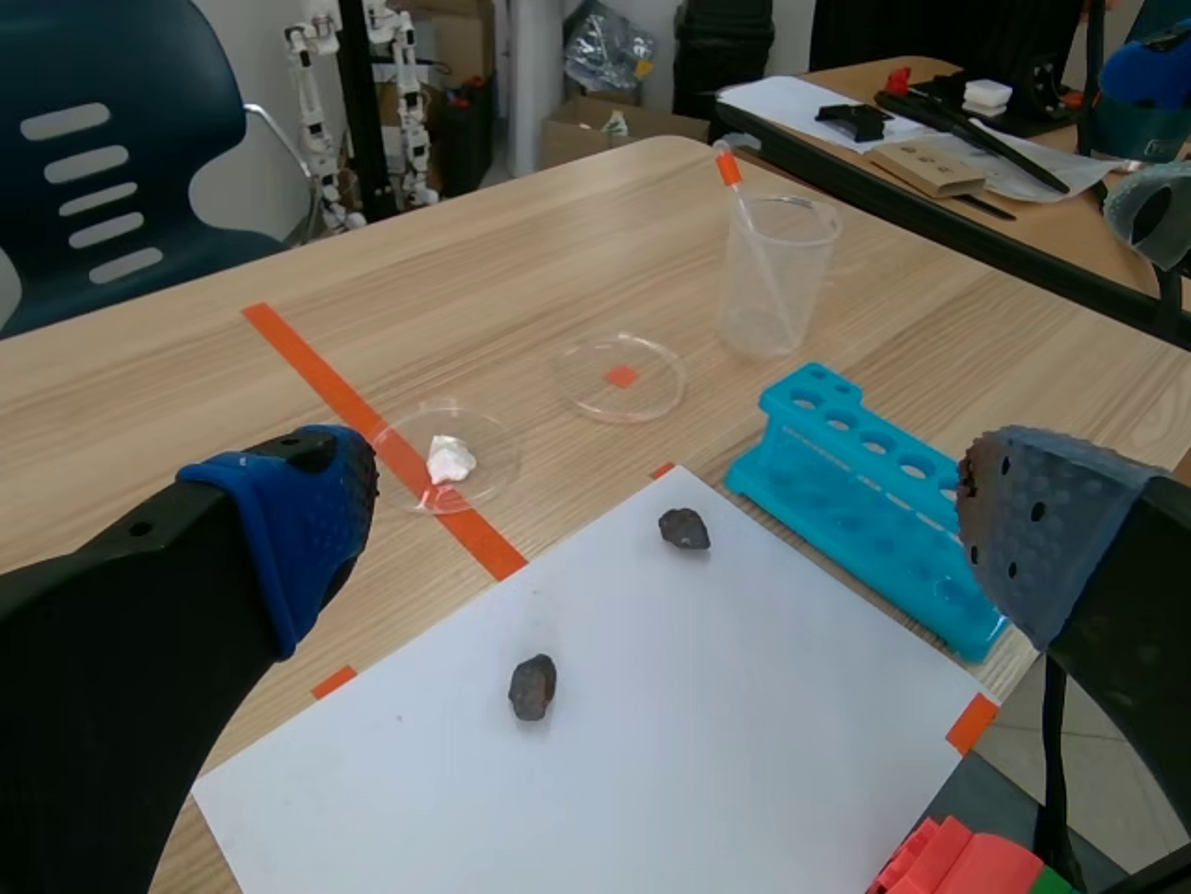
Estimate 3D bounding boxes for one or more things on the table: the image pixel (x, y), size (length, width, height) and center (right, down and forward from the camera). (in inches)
1. blue test tube rack: [871, 496], [6.2, 2.7, 2.9], [6.2, 1.1, 15.3] in

